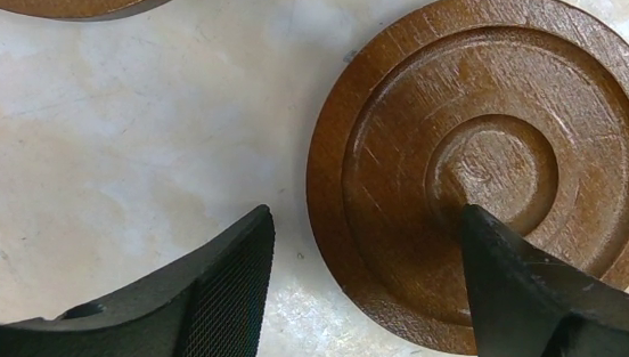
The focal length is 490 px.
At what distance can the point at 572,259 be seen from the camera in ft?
0.480

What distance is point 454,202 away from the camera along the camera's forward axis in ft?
0.481

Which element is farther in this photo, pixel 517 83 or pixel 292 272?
pixel 292 272

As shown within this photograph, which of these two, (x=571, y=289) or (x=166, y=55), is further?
(x=166, y=55)

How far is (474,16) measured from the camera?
132mm

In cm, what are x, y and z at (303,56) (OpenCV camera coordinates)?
(-0.3, -3.6, 14.5)

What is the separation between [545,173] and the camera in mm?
143

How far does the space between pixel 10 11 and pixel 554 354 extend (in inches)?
5.95

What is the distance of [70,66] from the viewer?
0.150m

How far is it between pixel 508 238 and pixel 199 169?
92mm

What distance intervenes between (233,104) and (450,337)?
0.326 ft

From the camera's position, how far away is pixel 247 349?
0.119 meters

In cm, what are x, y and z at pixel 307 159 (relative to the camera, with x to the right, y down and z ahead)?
(-0.2, -0.6, 15.2)

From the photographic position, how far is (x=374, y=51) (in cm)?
13.6

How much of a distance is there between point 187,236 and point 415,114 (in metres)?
0.080

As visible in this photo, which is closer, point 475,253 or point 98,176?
point 475,253

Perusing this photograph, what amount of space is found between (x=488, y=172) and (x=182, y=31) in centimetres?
9.9

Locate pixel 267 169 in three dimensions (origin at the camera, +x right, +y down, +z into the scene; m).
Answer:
(-0.014, -0.003, 0.153)

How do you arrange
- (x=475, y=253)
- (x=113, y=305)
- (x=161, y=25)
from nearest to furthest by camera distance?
(x=113, y=305)
(x=475, y=253)
(x=161, y=25)

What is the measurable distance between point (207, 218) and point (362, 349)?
67 millimetres

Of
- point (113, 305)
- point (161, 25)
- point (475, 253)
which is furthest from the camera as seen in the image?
point (161, 25)

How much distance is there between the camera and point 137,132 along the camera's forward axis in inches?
6.03

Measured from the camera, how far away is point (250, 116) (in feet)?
0.492
